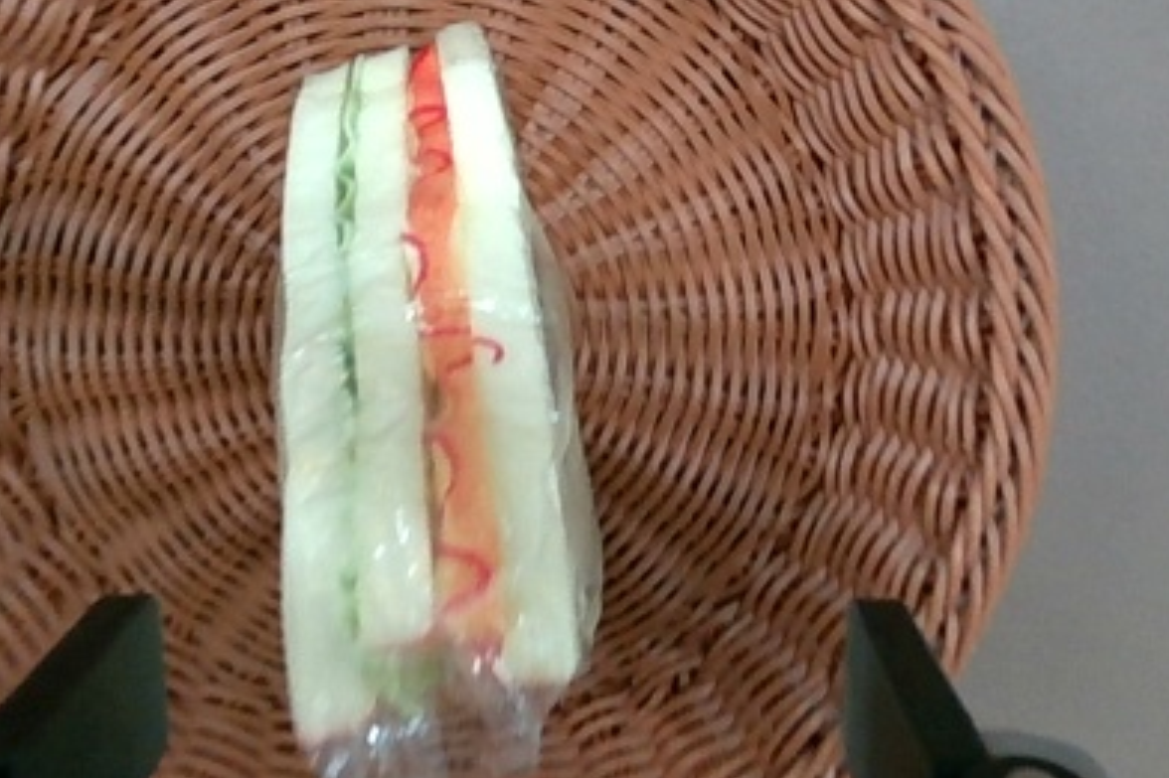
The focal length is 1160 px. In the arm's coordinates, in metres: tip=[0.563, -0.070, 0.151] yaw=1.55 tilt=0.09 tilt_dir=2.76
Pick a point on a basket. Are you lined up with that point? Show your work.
Basket: pixel (4, 260)
Going straight down, the gripper lands at: (520, 530)
Offset right in the image ≈ -0.134 m
Offset up in the image ≈ 0.039 m
Image right, in the arm's axes = (cos(yaw), sin(yaw)) = (cos(1.55), sin(1.55)) = (0.021, 1.000)
Image up, in the arm's axes = (-sin(yaw), cos(yaw)) = (-1.000, 0.021)
Move = offset right × image right + offset up × image up = -0.134 × (0.021, 1.000) + 0.039 × (-1.000, 0.021) = (-0.042, -0.133) m
New position = tip + move = (0.563, -0.070) + (-0.042, -0.133) = (0.521, -0.203) m
Distance to move = √((-0.042)² + (-0.133)²) = 0.139 m
Lined up (within 0.02 m)? 0.139 ≥ 0.02, so no
